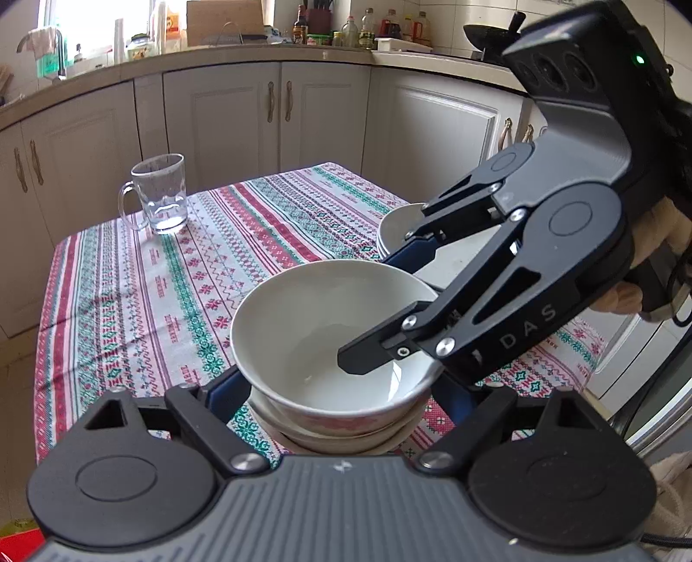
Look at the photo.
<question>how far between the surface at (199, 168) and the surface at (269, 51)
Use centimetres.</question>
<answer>43.2 centimeters</answer>
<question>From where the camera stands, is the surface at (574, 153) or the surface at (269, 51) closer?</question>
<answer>the surface at (574, 153)</answer>
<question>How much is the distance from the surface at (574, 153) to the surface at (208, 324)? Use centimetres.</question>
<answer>30.5 centimeters</answer>
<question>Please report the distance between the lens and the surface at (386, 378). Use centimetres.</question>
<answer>17.8 centimeters</answer>
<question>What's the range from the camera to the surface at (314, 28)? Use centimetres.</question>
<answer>109.6 centimeters</answer>
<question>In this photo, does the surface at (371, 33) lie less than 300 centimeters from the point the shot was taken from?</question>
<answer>yes</answer>
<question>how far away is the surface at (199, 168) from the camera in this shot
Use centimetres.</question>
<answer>90.1 centimeters</answer>
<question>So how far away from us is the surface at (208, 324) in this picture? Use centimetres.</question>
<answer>28.4 centimeters</answer>
